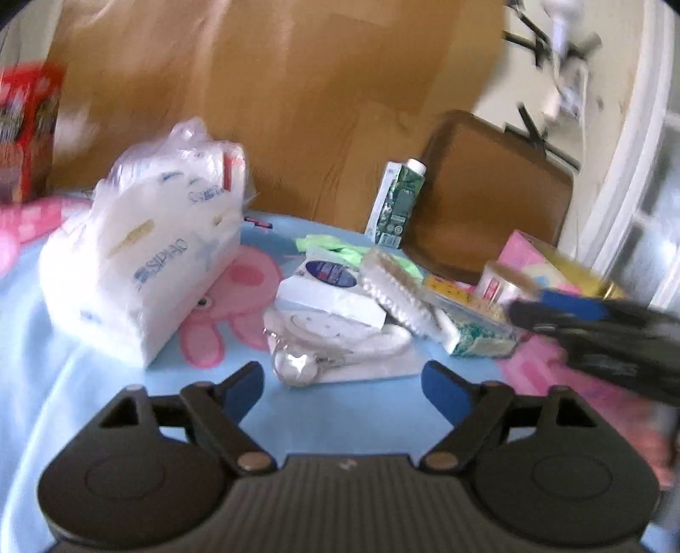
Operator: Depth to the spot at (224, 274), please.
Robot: 23.1 cm
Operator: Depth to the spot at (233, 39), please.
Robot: 30.0 cm
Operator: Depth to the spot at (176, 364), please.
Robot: 14.7 cm
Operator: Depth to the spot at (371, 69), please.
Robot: 35.0 cm
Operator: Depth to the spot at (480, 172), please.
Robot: 43.8 cm
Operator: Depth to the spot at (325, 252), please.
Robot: 29.9 cm
